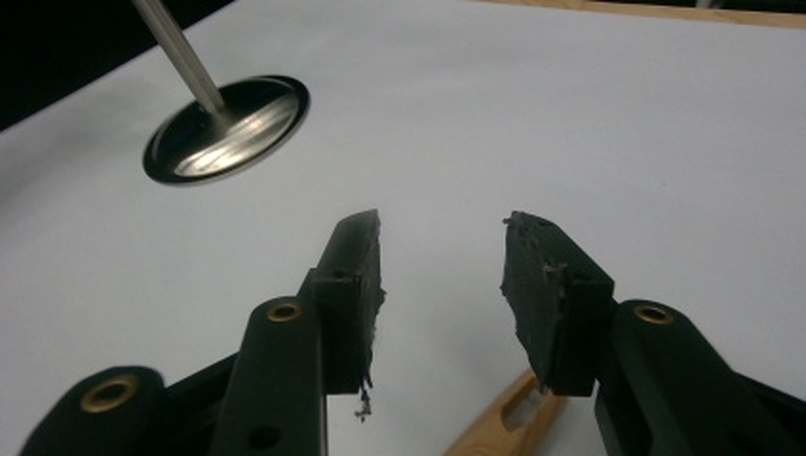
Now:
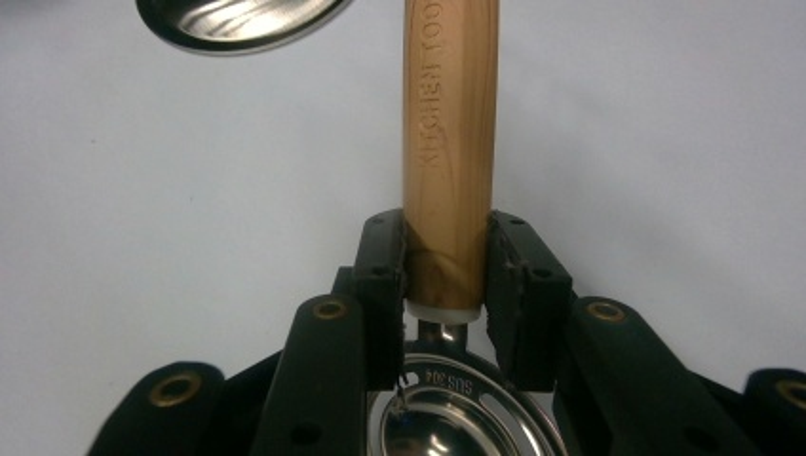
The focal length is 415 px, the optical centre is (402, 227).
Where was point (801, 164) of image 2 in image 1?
[614, 177]
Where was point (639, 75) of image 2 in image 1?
[494, 143]
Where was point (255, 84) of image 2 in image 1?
[221, 199]
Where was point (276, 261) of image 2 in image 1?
[225, 314]
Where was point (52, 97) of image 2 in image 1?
[73, 233]
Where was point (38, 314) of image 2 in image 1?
[32, 388]
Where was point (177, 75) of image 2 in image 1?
[166, 203]
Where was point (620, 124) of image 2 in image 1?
[482, 176]
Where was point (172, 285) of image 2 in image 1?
[142, 346]
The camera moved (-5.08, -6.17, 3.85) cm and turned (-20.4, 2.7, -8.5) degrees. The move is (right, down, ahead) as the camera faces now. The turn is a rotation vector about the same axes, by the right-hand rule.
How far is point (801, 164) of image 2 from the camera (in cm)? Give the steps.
In image 1: (614, 177)
Lens distortion: small
Without the rotation = (614, 177) rotated by (20.4, -2.7, 8.5) degrees = (626, 52)
Parallax in x = 626 − 801 = -175 px
Pixels from centre = 626 − 402 = 224 px
Depth = (focal length × move right − pixels from centre × move ahead) / parallax = (415 × (-5.08) − 224 × 3.85) / (-175) = (-2108.2 − 862.4) / (-175) = -2970.6 / (-175) = 17.0 cm
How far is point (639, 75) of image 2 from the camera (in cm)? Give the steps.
In image 1: (494, 143)
Lens distortion: small
Without the rotation = (494, 143) rotated by (20.4, -2.7, 8.5) degrees = (510, -12)
Parallax in x = 510 − 639 = -129 px
Pixels from centre = 510 − 402 = 108 px
Depth = (focal length × move right − pixels from centre × move ahead) / parallax = (415 × (-5.08) − 108 × 3.85) / (-129) = (-2108.2 − 415.8) / (-129) = -2524 / (-129) = 19.6 cm
